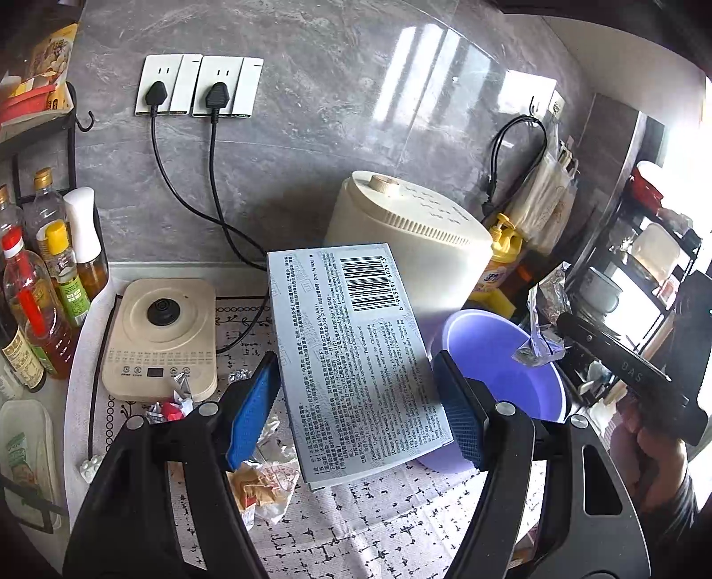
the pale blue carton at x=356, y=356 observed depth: 11.0 cm
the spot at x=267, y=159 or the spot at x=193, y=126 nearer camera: the spot at x=193, y=126
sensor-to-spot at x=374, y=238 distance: 27.6 cm
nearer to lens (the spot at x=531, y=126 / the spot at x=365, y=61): the spot at x=365, y=61
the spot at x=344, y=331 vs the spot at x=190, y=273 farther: the spot at x=190, y=273
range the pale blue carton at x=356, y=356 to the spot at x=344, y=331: 1.2 cm
